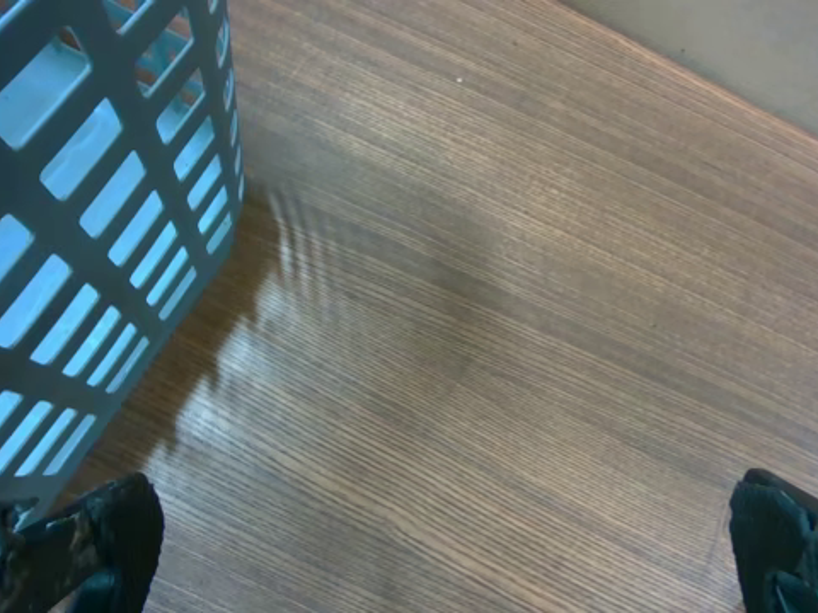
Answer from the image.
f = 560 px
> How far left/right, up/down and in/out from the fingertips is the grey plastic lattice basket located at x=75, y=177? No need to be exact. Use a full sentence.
Reaching the grey plastic lattice basket means the fingers travel 10 cm left, 4 cm up and 7 cm forward.
